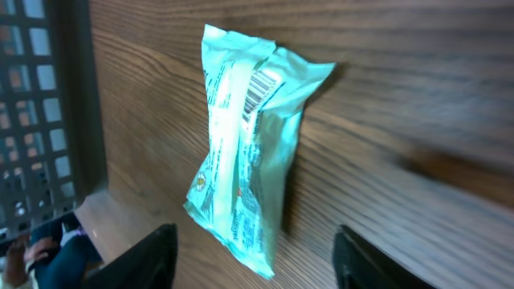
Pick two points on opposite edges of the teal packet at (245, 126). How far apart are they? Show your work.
Real size ≈ 12.0 cm
Edges: (214, 235), (271, 41)
Size in pixels = √((271 − 214)² + (235 − 41)²) = 202 px
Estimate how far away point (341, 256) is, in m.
0.086
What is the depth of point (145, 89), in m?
0.250
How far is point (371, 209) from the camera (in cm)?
12.6
